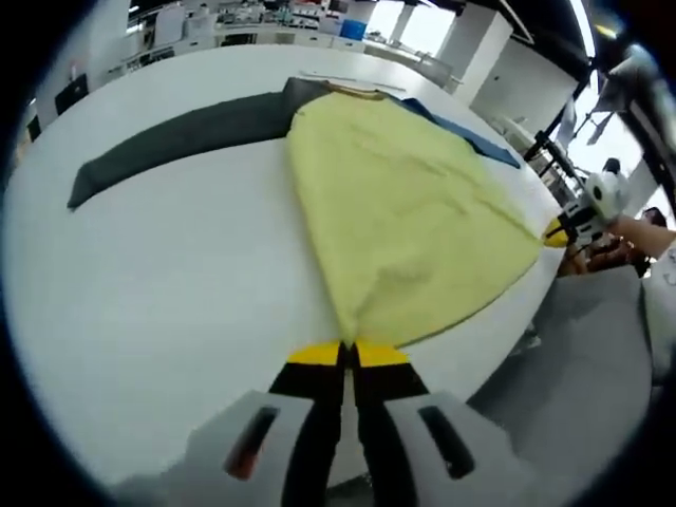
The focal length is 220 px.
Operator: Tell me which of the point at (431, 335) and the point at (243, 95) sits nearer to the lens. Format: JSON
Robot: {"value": "point at (431, 335)"}
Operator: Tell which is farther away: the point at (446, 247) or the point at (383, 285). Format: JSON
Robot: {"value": "point at (446, 247)"}
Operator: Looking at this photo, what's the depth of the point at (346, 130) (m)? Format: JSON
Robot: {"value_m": 0.254}
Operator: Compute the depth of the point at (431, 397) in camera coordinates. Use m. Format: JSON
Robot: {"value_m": 0.060}
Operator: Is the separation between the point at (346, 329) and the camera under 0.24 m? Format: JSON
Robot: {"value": true}
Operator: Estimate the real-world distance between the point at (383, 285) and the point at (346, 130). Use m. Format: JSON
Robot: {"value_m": 0.204}
